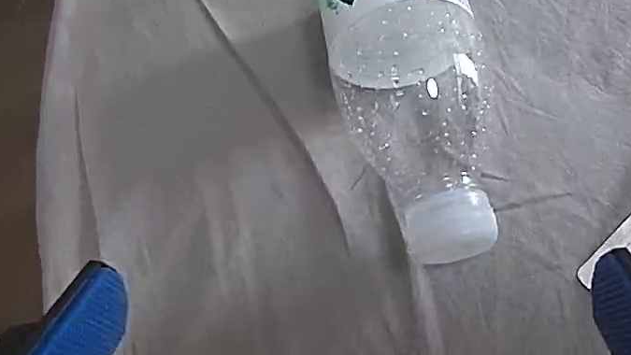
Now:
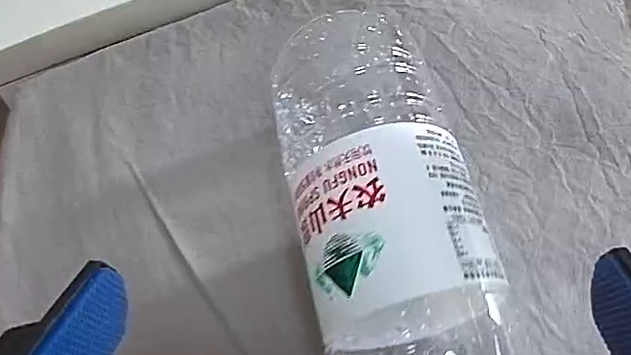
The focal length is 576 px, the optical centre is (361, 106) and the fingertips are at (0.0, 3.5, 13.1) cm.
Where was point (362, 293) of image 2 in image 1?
[360, 1]
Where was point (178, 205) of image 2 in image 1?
out of view
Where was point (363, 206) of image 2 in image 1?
out of view
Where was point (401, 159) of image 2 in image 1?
out of view
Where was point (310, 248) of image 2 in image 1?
out of view
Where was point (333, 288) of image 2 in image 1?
[339, 4]
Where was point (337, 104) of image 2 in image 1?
out of view
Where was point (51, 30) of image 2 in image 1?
out of view
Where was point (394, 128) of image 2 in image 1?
out of view
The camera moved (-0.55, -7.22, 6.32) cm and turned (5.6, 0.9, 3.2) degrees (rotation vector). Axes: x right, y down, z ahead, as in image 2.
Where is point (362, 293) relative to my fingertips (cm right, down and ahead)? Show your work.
Match in image 1: (360, 1)
Lens distortion: small
Corrected for the turn = (360, 1) rotated by (-5.6, -0.9, -3.2) degrees = (347, 59)
Disparity in y = 59 − 293 = -234 px
Pixels from centre = 59 − 106 = -47 px
Depth = (focal length × move down − pixels from centre × move ahead) ÷ disparity = (576 × (-7.22) − (-47) × 6.32) ÷ (-234) = (-4158.72 − (-297.04)) ÷ (-234) = -3861.68 ÷ (-234) = 16.5 cm
Right of the camera ≈ 0.0 cm
Down from the camera ≈ 5.6 cm
Offset = (right, down, depth) − fingertips = (0.0, 5.6, 16.5) − (0.0, 3.5, 13.1) = (0.0, 2.1, 3.4) cm
Would closing now pinch that exact spot? no
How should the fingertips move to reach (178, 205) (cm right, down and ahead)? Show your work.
Match in image 1: out of view, so can't triangulate
Depth ≈ 24.4 cm
Right of the camera ≈ -8.1 cm
Down from the camera ≈ 4.4 cm
Offset = (right, down, depth) − fingertips = (-8.1, 4.4, 24.4) − (0.0, 3.5, 13.1) = (-8.1, 0.9, 11.3) cm
Would closing now pinch that exact spot? no
